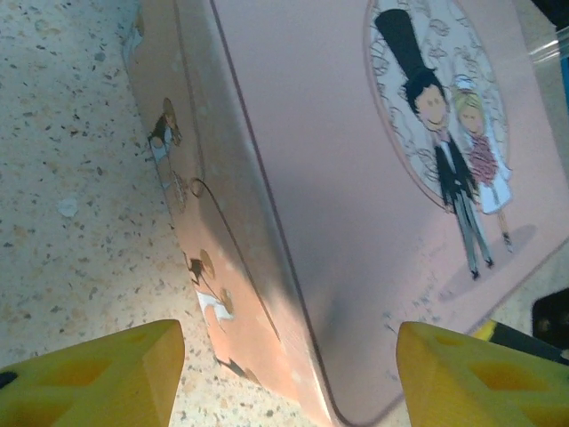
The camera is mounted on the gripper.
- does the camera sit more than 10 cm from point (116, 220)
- Yep.
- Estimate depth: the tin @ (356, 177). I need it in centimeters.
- Approx. 11.8 cm.
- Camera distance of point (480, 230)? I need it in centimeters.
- Approx. 16.1 cm.
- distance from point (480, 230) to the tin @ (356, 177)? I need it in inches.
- Approx. 3.2 in.
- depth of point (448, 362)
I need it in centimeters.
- Approx. 6.8 cm.
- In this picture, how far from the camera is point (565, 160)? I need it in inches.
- Approx. 20.1 in.
